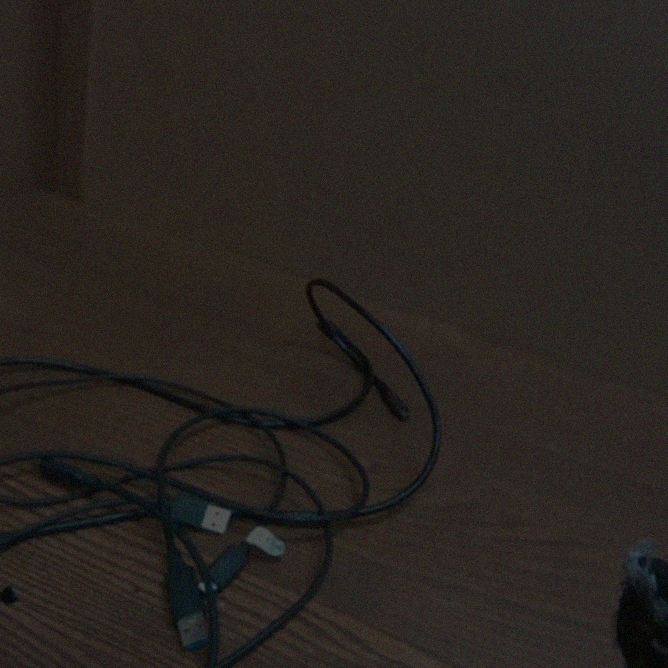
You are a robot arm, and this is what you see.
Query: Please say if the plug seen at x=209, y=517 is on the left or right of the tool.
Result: Left.
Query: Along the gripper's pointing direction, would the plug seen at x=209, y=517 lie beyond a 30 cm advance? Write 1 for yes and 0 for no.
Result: 0
